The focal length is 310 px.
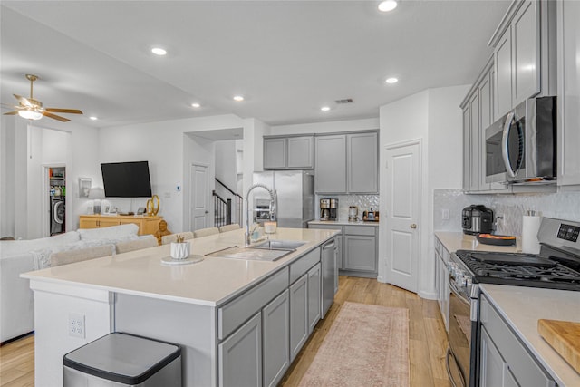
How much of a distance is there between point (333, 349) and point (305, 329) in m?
0.33

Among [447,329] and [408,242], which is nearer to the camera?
[447,329]

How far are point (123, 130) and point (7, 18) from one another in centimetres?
444

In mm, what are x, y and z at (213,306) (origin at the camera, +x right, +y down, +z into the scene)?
(-327, 484, 1312)

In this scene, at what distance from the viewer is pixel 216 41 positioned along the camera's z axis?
8.93ft

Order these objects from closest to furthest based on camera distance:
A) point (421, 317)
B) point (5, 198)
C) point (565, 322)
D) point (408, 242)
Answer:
point (565, 322) → point (421, 317) → point (408, 242) → point (5, 198)

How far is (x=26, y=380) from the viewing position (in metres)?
2.17

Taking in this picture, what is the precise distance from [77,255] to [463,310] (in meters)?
2.52

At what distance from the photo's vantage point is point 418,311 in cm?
355

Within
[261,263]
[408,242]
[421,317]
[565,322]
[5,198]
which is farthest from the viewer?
[5,198]

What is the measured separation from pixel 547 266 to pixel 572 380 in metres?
1.29

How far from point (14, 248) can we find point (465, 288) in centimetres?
356

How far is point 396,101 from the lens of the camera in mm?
4449

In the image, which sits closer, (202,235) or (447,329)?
(447,329)

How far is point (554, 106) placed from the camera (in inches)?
56.1

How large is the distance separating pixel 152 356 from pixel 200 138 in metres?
6.04

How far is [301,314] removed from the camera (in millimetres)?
2449

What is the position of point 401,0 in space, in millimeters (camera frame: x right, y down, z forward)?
(786, -1355, 2154)

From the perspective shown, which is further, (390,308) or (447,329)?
(390,308)

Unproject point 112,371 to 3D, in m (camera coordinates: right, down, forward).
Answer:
(-0.70, 0.71, 1.22)

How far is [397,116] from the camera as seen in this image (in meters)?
4.45

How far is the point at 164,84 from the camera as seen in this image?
4414mm

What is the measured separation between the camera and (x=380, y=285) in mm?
4605
